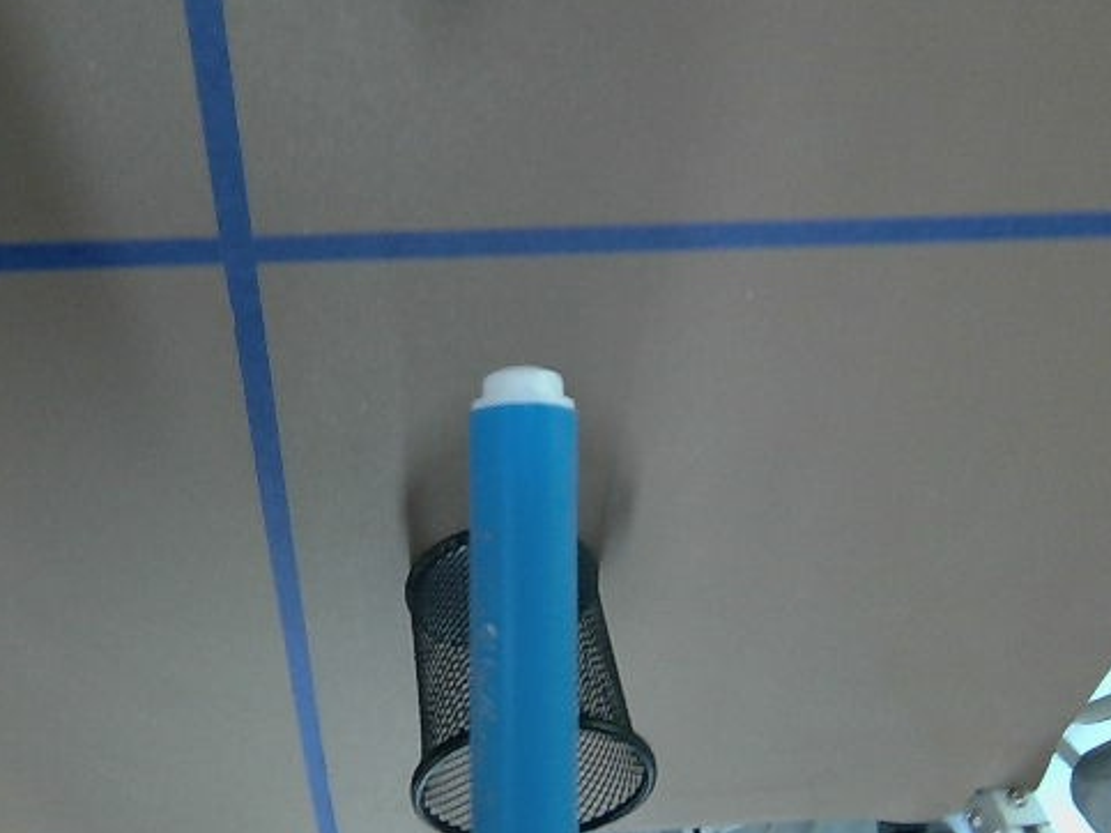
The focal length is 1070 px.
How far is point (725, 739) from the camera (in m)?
0.562
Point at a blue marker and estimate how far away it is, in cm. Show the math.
Location: (520, 535)
Edge pixels: (472, 713), (576, 713)
Apparent size = 576 - 472 = 104 px
Physical size ≈ 1.4 cm
Depth = focal length · physical size / apparent size = 1070 · 1.4 / 104 = 14.4 cm
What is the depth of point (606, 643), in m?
0.427
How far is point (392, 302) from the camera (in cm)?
34.8
